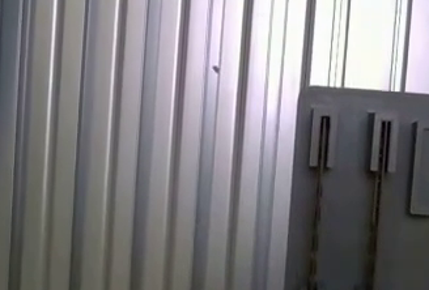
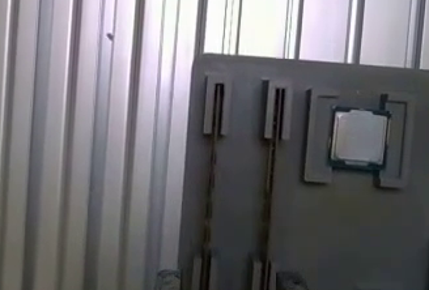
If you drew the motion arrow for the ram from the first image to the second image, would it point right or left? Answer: Left
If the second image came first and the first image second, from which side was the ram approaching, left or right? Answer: Left
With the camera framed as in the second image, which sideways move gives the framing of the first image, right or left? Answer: Left
